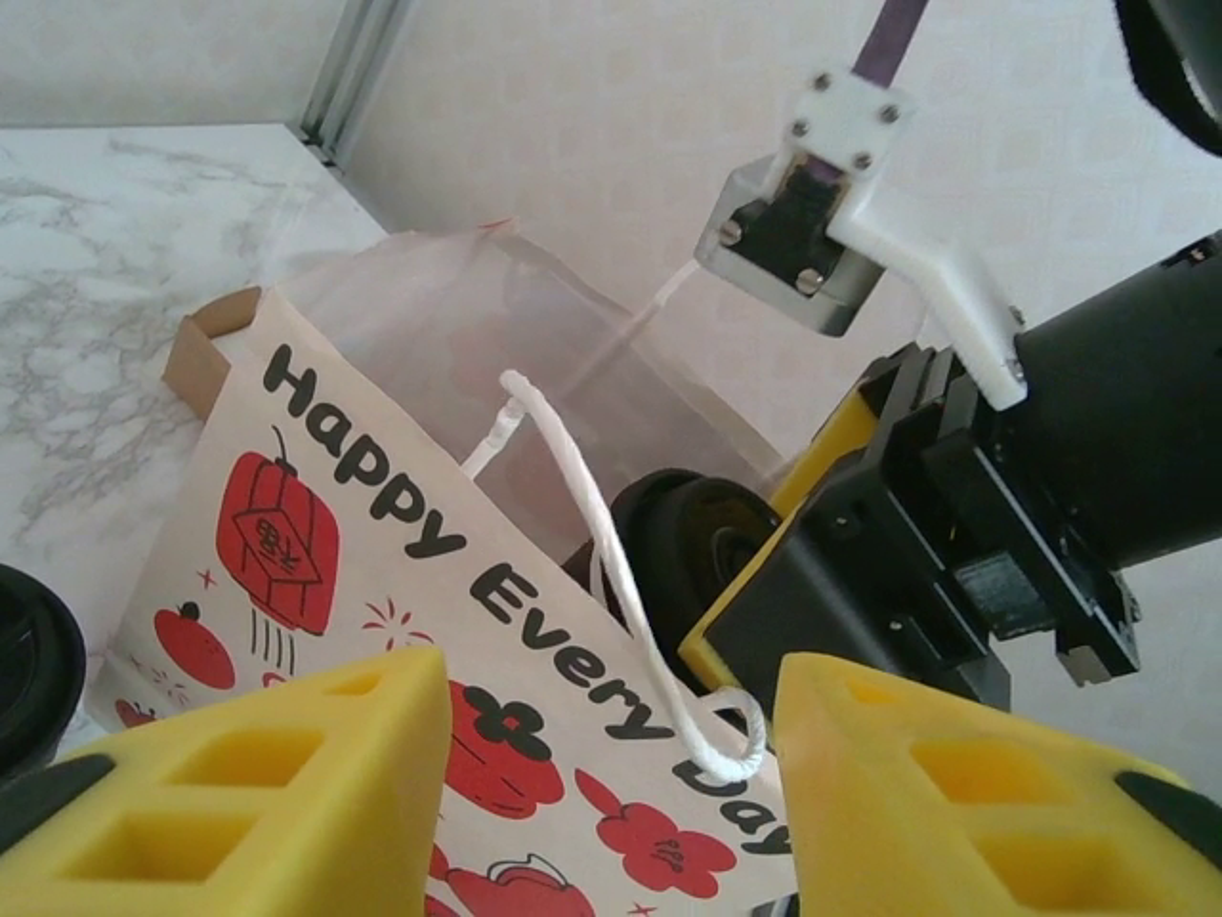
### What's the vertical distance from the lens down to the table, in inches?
15.3 inches

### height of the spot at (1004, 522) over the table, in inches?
13.5 inches

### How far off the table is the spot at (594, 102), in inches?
7.5 inches

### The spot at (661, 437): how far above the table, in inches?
9.2 inches

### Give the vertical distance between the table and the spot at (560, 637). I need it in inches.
9.7 inches

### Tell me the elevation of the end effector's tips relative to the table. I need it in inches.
12.5 inches

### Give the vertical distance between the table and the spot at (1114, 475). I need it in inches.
14.1 inches

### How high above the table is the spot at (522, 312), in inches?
9.7 inches

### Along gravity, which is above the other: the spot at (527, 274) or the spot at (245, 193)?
the spot at (527, 274)

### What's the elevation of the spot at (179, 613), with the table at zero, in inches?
4.7 inches

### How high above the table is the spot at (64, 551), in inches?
0.0 inches

